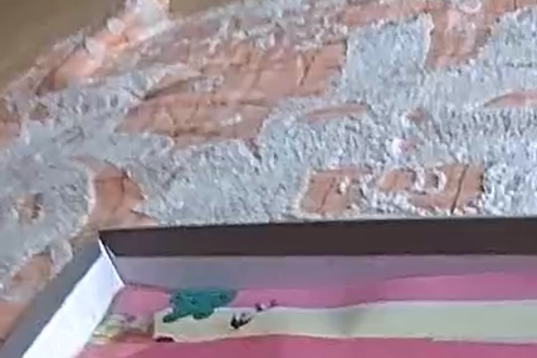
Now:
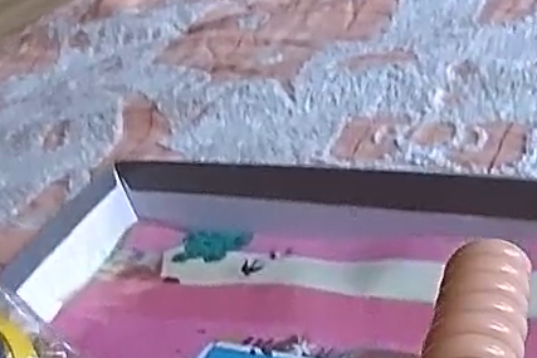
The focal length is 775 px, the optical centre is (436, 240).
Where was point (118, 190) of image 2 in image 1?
[104, 258]
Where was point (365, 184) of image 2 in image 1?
[335, 233]
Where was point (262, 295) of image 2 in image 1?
[253, 346]
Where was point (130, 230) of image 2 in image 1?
[118, 295]
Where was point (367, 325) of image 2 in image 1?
out of view
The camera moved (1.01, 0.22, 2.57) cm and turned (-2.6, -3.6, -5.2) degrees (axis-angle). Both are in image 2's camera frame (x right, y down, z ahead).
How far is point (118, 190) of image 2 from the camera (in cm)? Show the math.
Match in image 1: (104, 258)
Lens distortion: too large to triangulate
Depth ~ 36.6 cm
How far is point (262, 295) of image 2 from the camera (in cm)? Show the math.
Match in image 1: (253, 346)
Lens distortion: small
With the camera's turn undone = (253, 346) rotated by (2.6, 3.6, 5.2) degrees = (297, 295)
Disparity in x = 297 - 262 = 35 px
Pixels from centre = 297 - 436 = -139 px
Depth = (focal length * move right - pixels from centre * move ahead) / disparity = (775 * 1.01 - (-139) * 2.57) / 35 = (782.75 - (-357.23)) / 35 = 1139.98 / 35 = 32.6 cm
